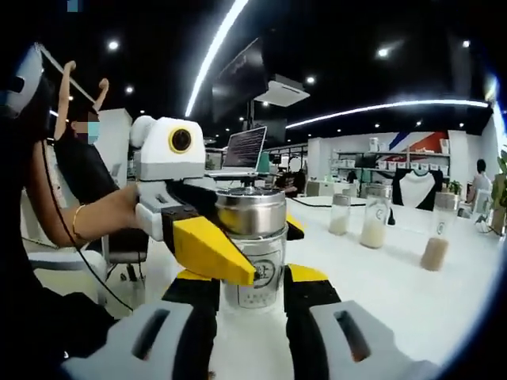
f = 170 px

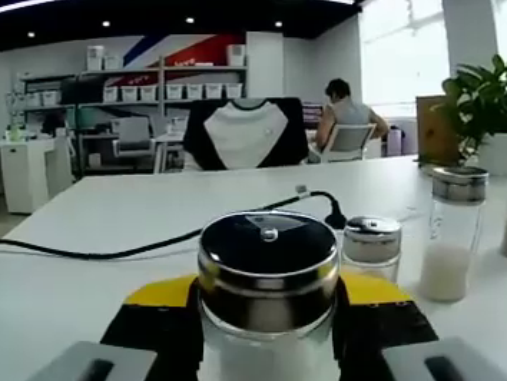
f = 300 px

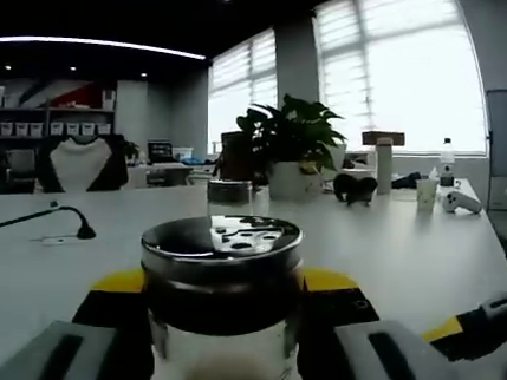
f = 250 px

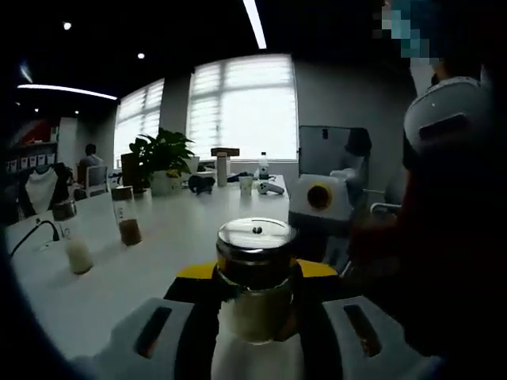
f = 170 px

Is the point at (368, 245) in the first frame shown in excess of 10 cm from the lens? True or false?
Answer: True.
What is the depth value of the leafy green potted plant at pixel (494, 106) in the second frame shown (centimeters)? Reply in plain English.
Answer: That's 62.9 cm.
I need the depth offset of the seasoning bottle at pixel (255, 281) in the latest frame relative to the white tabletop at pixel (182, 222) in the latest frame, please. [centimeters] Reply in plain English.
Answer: That's about -35.1 cm.
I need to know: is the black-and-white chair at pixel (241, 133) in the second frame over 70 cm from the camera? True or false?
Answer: True.
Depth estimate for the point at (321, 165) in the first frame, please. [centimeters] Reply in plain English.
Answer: That's 511.4 cm.
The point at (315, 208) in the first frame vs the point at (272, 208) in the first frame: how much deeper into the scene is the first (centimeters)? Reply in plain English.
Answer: I'd say 53.4 cm.
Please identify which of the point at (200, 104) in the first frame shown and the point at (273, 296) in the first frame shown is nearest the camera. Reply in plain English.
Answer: The point at (273, 296) in the first frame shown is closer.
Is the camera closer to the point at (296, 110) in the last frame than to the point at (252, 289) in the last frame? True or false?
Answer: False.
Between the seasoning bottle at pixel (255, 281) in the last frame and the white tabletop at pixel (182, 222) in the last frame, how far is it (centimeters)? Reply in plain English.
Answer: approx 41.3 cm
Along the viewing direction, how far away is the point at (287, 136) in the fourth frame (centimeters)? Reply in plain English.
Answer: Roughly 216.9 cm.
